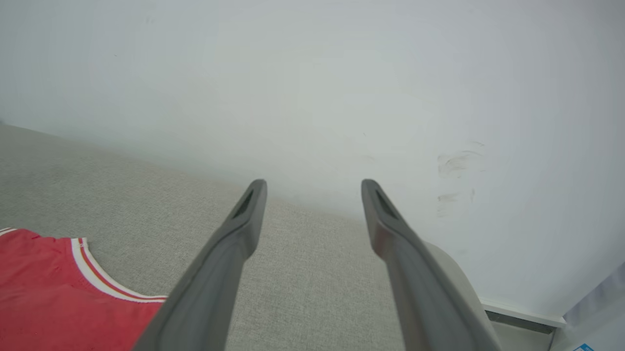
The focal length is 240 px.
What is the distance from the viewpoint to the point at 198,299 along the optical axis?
6.0 cm

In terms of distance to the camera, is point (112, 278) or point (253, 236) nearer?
point (253, 236)

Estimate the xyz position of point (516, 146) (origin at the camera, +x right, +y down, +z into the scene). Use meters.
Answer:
(0.432, -0.055, 0.486)

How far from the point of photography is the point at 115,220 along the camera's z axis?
31.3 centimetres

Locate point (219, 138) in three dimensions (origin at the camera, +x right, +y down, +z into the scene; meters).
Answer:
(-0.231, -0.087, 0.596)

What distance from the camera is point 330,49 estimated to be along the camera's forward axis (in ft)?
1.545

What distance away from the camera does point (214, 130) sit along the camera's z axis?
0.589 m

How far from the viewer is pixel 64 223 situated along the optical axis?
11.35 inches

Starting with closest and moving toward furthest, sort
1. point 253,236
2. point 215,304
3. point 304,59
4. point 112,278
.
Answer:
point 215,304
point 253,236
point 112,278
point 304,59

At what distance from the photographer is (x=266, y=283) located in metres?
0.283

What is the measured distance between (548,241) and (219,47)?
908mm

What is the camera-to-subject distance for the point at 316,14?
450 mm

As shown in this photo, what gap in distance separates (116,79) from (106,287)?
0.564m

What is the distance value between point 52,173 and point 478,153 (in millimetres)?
798

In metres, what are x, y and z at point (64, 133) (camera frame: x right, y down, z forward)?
(-0.742, -0.118, 0.678)

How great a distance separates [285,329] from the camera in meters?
0.244

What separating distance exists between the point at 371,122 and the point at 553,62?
34.6 centimetres

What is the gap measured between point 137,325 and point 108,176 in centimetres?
29.9

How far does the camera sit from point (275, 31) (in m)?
0.474

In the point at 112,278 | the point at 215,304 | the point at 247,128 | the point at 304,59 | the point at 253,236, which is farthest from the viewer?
the point at 247,128

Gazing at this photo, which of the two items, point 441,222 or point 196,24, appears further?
point 441,222

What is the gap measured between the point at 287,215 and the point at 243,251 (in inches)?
13.09

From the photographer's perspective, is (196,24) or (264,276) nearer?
(264,276)
